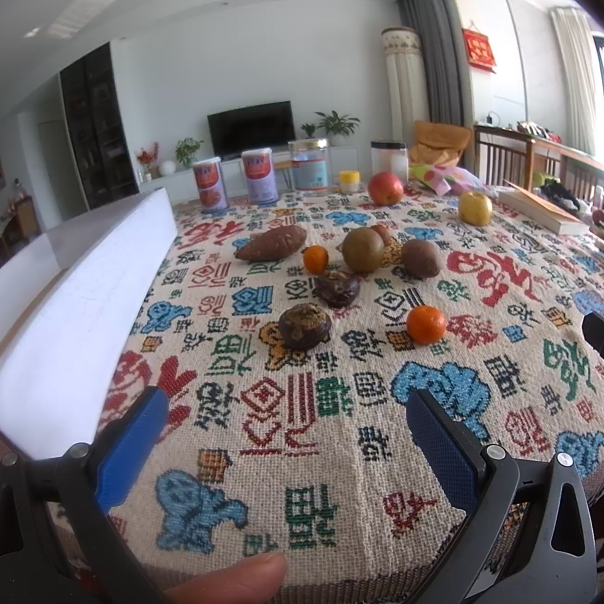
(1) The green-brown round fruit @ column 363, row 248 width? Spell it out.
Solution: forty-six millimetres
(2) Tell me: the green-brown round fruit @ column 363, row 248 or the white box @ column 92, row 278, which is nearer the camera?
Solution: the white box
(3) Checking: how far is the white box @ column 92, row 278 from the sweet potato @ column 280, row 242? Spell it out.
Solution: two hundred seventeen millimetres
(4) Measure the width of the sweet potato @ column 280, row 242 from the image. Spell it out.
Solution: thirty-nine millimetres
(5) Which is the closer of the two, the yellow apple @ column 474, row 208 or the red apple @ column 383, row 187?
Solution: the yellow apple
